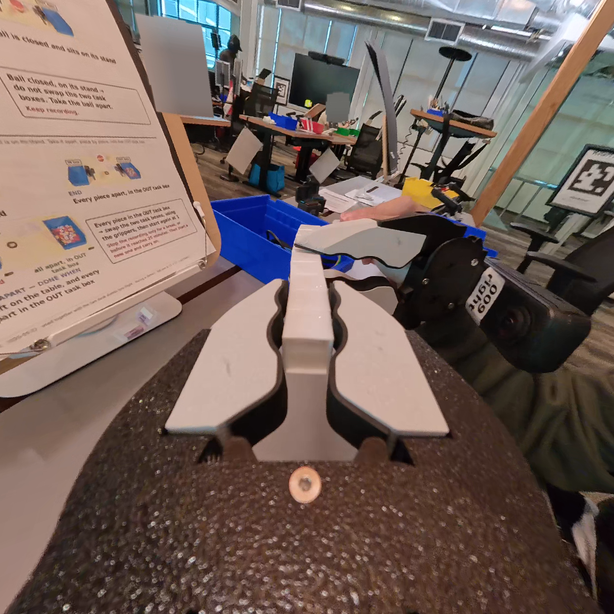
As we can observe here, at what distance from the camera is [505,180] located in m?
3.22

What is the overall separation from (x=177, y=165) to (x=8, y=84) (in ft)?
0.50

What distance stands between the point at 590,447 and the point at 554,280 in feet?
3.79

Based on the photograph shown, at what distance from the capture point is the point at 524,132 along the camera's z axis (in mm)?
2969

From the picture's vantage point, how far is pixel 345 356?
82mm

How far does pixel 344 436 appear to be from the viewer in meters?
0.07

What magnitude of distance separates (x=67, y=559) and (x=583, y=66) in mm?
4430

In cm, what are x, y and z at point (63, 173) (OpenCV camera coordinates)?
(-22.6, -12.3, 24.1)

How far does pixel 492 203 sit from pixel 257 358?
4.36 metres

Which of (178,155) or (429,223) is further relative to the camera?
(178,155)

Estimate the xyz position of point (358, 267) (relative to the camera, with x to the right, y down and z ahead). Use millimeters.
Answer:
(130, -98, 659)

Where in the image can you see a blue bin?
(245, 227)

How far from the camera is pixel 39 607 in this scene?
3.9cm

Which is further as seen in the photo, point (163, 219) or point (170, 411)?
point (163, 219)

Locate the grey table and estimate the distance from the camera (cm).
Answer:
[43, 442], 25.3 cm

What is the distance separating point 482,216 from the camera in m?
3.54

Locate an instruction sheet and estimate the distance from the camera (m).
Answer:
(63, 169), 0.241 m

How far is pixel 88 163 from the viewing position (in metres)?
0.26

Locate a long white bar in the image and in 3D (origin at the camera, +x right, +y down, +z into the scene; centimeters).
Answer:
[307, 297], at (0.0, -0.4, 12.5)

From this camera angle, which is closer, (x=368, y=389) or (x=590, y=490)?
(x=368, y=389)

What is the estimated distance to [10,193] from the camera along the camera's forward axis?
0.21 m
